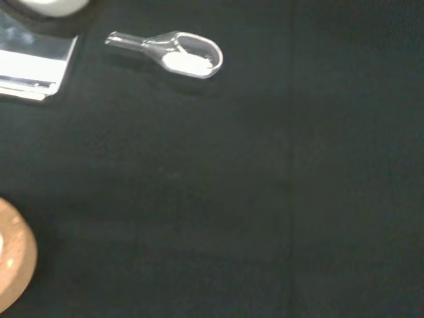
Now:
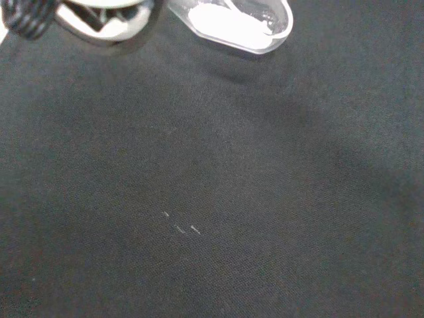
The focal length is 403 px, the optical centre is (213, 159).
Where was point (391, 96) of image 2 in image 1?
[284, 95]
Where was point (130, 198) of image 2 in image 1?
[141, 162]
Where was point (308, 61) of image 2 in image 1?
[234, 80]
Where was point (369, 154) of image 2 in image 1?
[271, 129]
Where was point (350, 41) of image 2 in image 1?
[259, 65]
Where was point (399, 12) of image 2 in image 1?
[289, 44]
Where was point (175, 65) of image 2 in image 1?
[157, 89]
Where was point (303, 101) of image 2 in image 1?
[232, 102]
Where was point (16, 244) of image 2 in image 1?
[85, 188]
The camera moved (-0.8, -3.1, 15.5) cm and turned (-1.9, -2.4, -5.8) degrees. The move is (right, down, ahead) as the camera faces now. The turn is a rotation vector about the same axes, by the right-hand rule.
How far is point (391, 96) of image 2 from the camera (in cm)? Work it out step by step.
Match in image 1: (284, 95)
Lens distortion: small
Corrected for the turn = (284, 95) rotated by (1.9, 2.4, 5.8) degrees = (309, 89)
Shift in x = 309 - 391 = -82 px
Pixels from centre = 309 - 213 = 96 px
Depth = (focal length · move right - pixels from centre · move ahead) / shift = (403 · (-0.8) - 96 · 15.5) / (-82) = (-322.4 - 1488) / (-82) = -1810.4 / (-82) = 22.1 cm
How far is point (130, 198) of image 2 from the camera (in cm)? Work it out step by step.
Match in image 1: (141, 162)
Lens distortion: small
Corrected for the turn = (141, 162) rotated by (1.9, 2.4, 5.8) degrees = (159, 142)
Shift in y = 142 - 198 = -56 px
Pixels from centre = 142 - 159 = -17 px
Depth = (focal length · move down - pixels from centre · move ahead) / shift = (403 · (-3.1) - (-17) · 15.5) / (-56) = (-1249.3 - (-263.5)) / (-56) = -985.8 / (-56) = 17.6 cm
